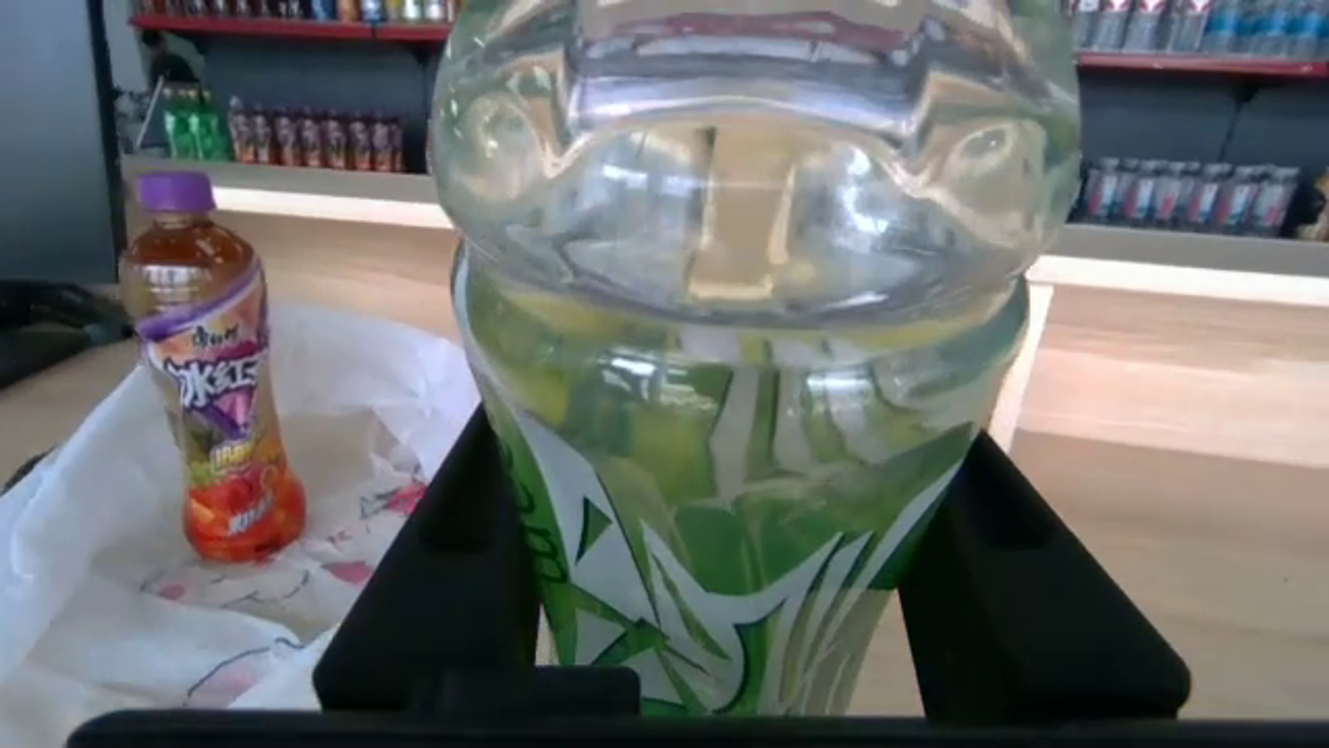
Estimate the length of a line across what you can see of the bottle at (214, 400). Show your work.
Physical size ≈ 21.9 cm
Edges: (172, 174), (244, 560)
Size in the image = √((244 − 172)² + (560 − 174)²) = 393 px
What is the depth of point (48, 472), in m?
0.350
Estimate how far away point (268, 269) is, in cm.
69.0
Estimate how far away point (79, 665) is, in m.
0.314
